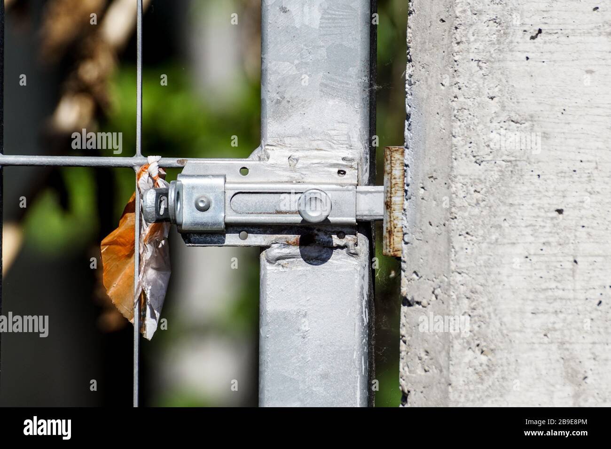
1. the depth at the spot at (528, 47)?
16.4 in.
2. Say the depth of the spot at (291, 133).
17.7 in.
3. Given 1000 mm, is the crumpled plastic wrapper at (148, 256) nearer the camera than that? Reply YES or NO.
YES.
